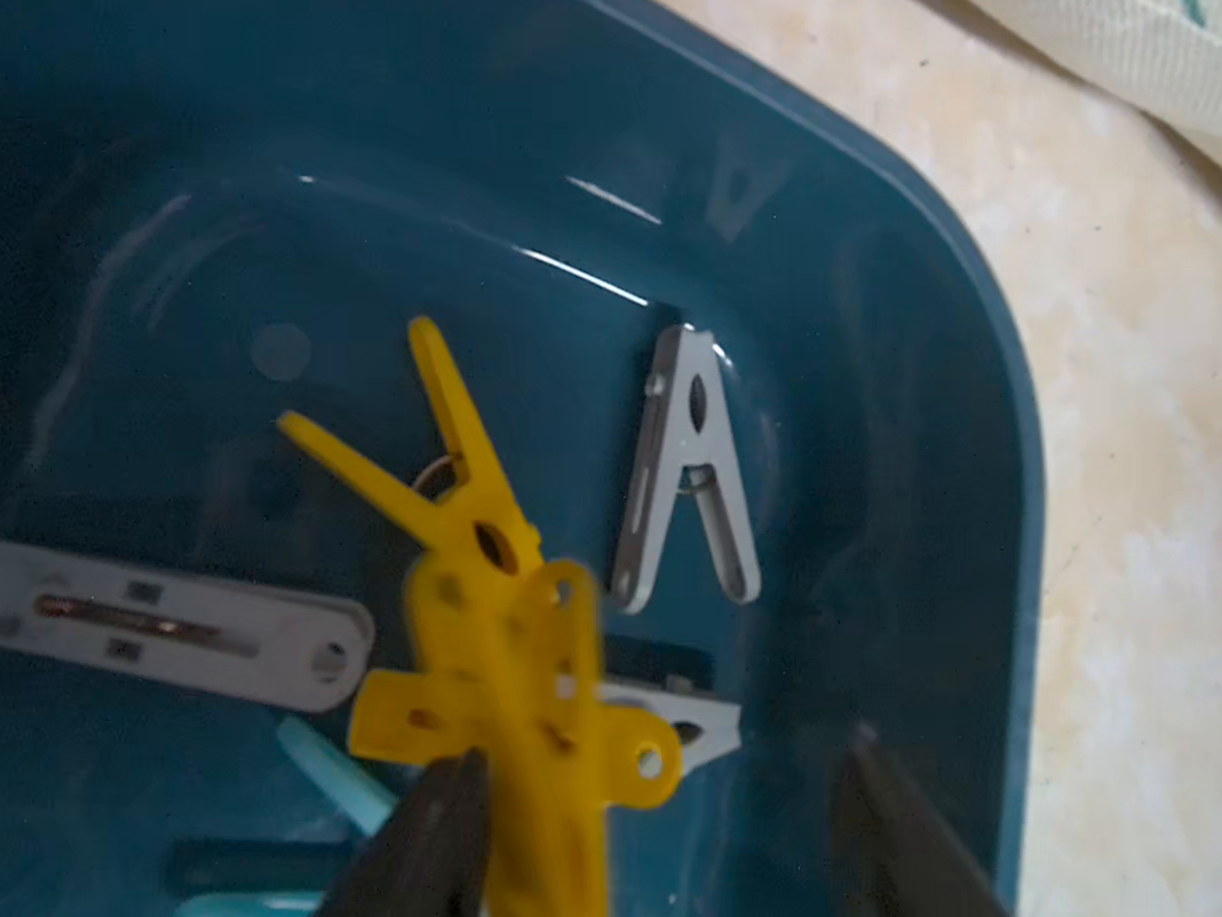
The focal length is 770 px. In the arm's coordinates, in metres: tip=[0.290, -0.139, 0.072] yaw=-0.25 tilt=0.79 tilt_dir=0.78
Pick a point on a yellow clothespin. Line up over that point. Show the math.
Yellow clothespin: pixel (608, 761)
Going straight down, the gripper lands at: (577, 745)
Offset right in the picture ≈ 0.007 m
Offset up in the picture ≈ -0.003 m
Picture right, in the arm's axes = (cos(yaw), sin(yaw)) = (cos(-0.25), sin(-0.25)) = (0.969, -0.247)
Picture up, in the arm's axes = (-sin(yaw), cos(yaw)) = (0.247, 0.969)
Move = offset right × picture right + offset up × picture up = 0.007 × (0.969, -0.247) + (-0.003) × (0.247, 0.969) = (0.006, -0.005) m
Goal = tip + move = (0.290, -0.139) + (0.006, -0.005) = (0.296, -0.144) m
Length of the move = √(0.006² + (-0.005)²) = 0.008 m
Already lined up (within 0.02 m)? 0.008 < 0.02, so yes
